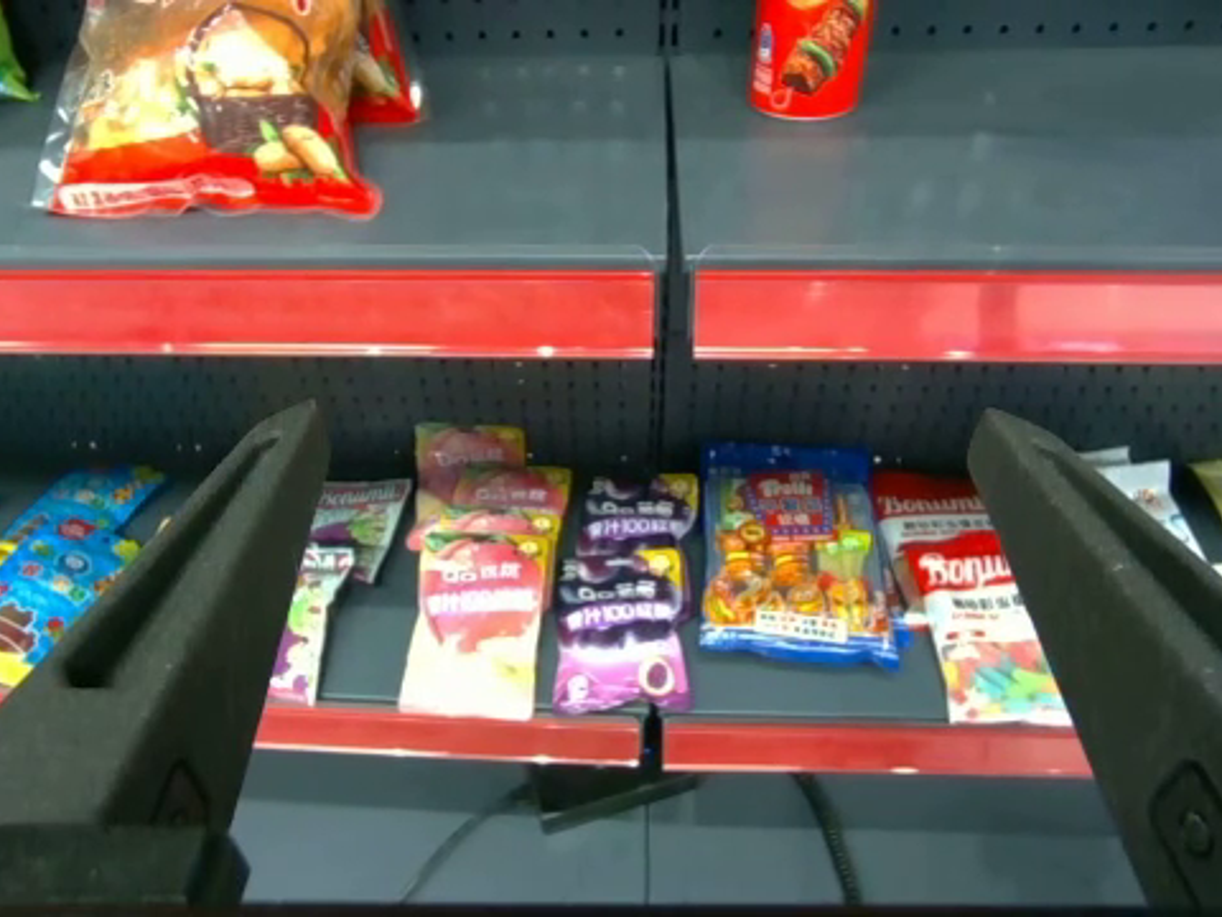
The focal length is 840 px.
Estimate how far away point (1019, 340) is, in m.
0.371
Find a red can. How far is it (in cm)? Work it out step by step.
Location: (810, 36)
Edge pixels: (754, 59), (864, 59)
Apparent size = 864 - 754 = 110 px
Real size ≈ 6.2 cm
Depth = focal length · real size / apparent size = 840 · 6.2 / 110 = 47.3 cm
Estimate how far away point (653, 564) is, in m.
0.746
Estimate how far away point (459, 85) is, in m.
0.559
